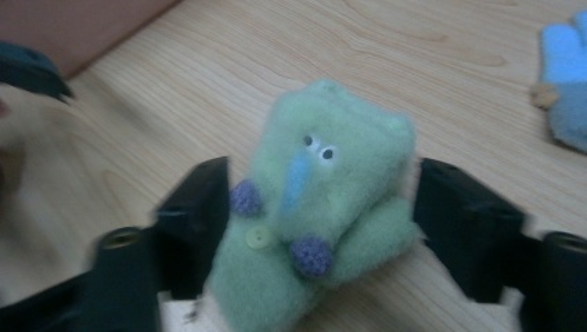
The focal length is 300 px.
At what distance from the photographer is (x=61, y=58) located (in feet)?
0.73

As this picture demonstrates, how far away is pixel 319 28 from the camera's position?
0.24 metres

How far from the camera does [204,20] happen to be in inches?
10.11

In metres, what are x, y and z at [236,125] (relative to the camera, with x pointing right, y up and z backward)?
(-0.037, 0.027, -0.198)

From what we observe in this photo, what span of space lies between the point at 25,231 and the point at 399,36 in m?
0.28

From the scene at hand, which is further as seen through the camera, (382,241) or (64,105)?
(64,105)

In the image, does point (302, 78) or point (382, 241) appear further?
point (302, 78)

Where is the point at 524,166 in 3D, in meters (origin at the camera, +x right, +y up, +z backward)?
(0.127, -0.001, -0.164)

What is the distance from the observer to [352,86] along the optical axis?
0.669ft

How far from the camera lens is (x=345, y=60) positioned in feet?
0.71

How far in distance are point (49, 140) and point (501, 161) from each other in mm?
291

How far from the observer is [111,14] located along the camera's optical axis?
0.23 metres

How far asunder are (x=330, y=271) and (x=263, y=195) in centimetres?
4.2

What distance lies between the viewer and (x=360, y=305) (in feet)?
0.46

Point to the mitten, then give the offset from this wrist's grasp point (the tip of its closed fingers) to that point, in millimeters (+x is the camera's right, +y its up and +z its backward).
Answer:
[326,172], offset (5, 4, -12)

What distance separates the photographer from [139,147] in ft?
0.65

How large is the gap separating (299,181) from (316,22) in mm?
169

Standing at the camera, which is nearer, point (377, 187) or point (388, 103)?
point (377, 187)
